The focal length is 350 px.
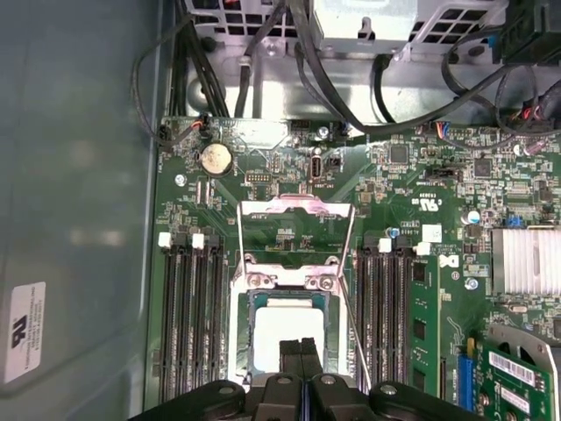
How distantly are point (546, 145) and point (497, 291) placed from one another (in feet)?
0.354

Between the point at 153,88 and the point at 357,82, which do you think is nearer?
the point at 153,88

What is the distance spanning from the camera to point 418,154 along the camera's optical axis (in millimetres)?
237

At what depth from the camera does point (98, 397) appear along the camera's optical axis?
0.554 feet

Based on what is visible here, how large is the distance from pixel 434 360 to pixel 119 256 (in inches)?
7.25

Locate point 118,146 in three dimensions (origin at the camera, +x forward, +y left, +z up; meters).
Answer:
(0.182, 0.084, 0.036)

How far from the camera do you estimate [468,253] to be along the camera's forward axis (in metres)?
0.230

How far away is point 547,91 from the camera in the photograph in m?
0.225

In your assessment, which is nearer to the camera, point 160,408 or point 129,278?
point 160,408

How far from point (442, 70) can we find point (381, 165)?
0.245 ft

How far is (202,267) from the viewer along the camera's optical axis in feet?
0.734

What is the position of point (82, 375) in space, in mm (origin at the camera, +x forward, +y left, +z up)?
(152, 87, -72)

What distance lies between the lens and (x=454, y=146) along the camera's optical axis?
0.237m

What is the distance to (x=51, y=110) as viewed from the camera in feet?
0.411

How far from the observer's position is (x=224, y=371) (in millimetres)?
221

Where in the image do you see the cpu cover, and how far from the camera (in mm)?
(296, 203), 231 mm

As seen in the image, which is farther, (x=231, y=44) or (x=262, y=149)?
(x=231, y=44)

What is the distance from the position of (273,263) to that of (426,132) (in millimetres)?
137
